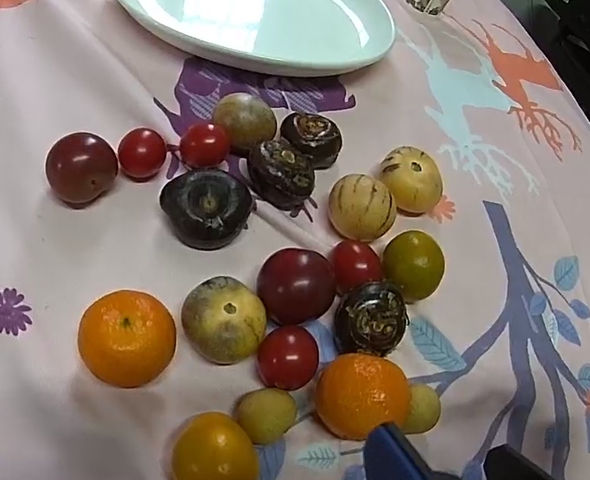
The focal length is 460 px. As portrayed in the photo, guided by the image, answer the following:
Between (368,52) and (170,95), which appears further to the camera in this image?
(368,52)

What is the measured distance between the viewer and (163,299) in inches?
9.00

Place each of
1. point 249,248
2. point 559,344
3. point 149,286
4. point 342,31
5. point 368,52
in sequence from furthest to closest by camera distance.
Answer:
point 342,31 > point 368,52 > point 559,344 > point 249,248 > point 149,286

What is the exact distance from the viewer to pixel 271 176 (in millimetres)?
261

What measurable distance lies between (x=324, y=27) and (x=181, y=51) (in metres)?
0.15

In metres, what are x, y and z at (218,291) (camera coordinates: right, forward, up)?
(-0.036, 0.212, -0.024)

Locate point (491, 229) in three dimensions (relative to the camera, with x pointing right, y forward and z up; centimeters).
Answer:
(15.5, 33.5, 1.2)

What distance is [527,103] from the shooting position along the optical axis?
449 mm

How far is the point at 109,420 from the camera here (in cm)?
18.7

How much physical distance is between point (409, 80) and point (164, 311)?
321 mm

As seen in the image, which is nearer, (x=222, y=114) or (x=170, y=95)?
(x=222, y=114)

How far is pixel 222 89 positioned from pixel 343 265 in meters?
0.16

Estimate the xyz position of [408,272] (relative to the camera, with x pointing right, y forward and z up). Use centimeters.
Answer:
(6.5, 25.4, -1.7)

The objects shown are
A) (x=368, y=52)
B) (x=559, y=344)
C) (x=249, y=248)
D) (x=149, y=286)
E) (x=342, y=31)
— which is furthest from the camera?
(x=342, y=31)

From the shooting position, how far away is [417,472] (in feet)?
0.30

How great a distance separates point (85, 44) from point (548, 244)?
407 mm

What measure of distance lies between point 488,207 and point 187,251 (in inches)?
9.46

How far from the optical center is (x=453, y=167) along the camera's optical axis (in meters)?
0.36

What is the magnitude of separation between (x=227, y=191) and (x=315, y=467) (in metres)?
0.15

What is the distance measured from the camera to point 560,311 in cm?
32.2

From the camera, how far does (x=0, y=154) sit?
0.789 ft

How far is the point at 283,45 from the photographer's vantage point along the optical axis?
36.8 centimetres
